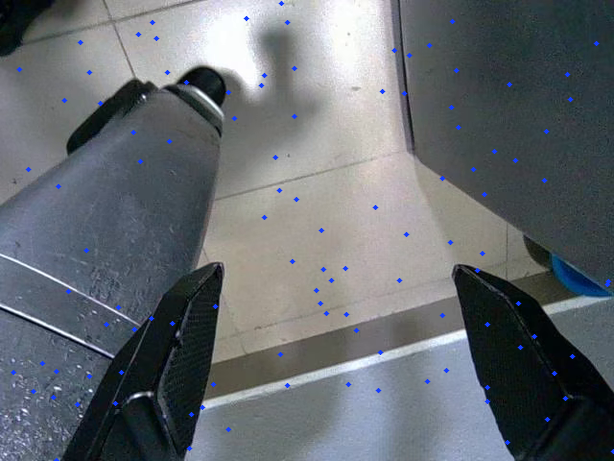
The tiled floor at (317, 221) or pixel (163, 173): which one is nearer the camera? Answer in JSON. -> {"value": "pixel (163, 173)"}
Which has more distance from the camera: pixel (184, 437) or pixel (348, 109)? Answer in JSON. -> {"value": "pixel (348, 109)"}
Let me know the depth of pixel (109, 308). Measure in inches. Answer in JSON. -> {"value_in": 4.0}
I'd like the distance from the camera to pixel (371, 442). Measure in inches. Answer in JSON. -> {"value_in": 25.0}
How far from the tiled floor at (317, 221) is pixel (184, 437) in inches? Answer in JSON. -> {"value_in": 24.8}
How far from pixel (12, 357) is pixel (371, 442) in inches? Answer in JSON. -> {"value_in": 26.2}
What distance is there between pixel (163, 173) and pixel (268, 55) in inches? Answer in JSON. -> {"value_in": 19.1}
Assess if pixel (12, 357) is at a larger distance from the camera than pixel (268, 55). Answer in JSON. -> {"value": false}
